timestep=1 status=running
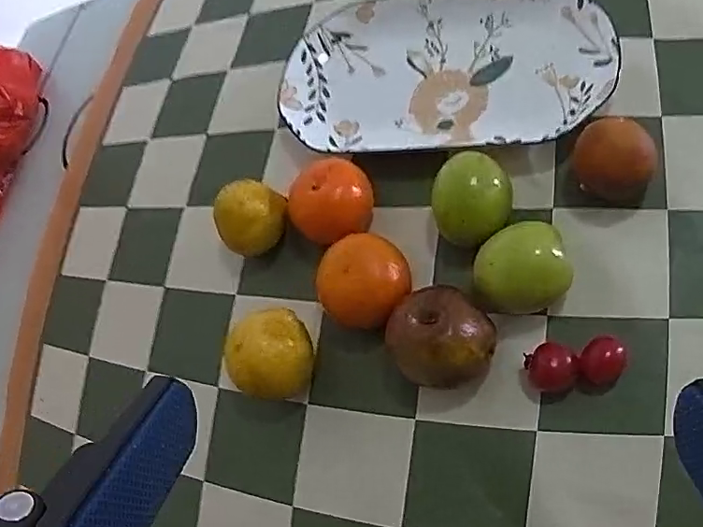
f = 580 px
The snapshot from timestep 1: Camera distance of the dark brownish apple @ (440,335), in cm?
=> ~32.5 cm.
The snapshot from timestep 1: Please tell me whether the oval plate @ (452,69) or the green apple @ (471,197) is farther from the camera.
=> The oval plate.
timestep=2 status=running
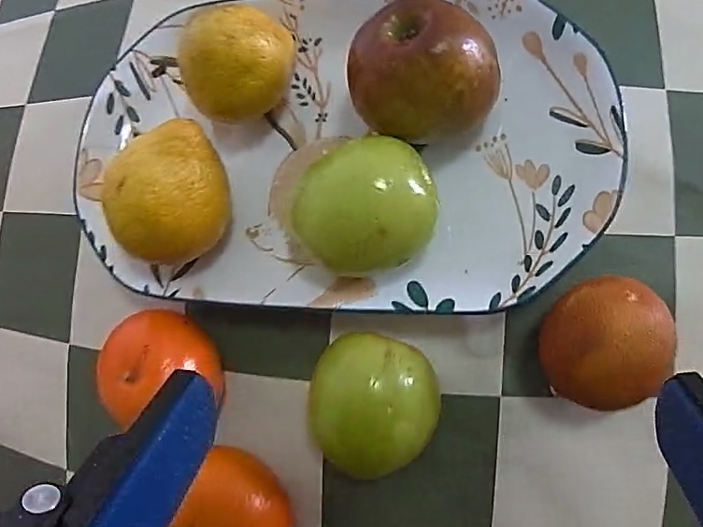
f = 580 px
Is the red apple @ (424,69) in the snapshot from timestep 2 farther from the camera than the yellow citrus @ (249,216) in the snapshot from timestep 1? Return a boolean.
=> False
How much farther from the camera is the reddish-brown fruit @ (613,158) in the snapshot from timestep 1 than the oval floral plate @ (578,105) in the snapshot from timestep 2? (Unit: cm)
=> 8.7 cm.
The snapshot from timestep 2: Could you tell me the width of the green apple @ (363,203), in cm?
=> ~5.6 cm.
